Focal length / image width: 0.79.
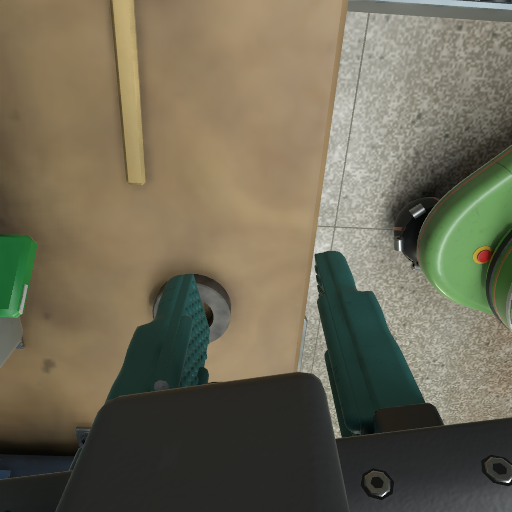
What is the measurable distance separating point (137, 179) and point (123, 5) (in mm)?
92

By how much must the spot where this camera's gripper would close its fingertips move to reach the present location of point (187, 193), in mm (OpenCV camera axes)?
(-46, -55, 106)

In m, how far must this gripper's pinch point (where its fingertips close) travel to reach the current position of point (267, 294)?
0.144

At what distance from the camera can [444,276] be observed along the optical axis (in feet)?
3.232

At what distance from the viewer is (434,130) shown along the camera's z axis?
1076 mm

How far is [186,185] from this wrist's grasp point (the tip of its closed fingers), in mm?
128

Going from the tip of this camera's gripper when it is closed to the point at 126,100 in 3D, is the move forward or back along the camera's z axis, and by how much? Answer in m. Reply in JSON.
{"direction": "forward", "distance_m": 0.073}

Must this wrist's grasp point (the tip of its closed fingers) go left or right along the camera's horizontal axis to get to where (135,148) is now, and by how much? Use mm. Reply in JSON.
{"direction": "left", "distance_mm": 74}

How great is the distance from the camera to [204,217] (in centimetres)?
27.1

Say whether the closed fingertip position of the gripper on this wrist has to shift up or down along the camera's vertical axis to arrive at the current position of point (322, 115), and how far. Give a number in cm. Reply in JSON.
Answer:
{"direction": "up", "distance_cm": 9.8}

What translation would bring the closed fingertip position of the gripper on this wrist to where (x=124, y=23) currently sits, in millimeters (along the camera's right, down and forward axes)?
(-70, -137, 56)

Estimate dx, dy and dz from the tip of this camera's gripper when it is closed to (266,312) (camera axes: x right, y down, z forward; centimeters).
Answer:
(0.7, 2.8, 15.0)

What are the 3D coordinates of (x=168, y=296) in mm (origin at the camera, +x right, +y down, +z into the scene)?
(-30, 14, 139)

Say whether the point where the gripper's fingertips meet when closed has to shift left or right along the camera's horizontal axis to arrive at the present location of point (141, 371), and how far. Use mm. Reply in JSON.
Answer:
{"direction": "left", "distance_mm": 32}

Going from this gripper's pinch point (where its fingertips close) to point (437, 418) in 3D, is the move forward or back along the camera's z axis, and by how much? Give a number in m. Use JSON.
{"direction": "back", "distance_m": 0.079}

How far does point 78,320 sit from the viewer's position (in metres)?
0.310

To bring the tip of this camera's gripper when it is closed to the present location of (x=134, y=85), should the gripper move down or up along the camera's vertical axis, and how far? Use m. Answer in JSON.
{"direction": "up", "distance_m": 0.110}

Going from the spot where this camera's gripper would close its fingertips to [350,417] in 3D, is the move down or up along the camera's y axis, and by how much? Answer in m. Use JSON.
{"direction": "down", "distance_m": 0.019}
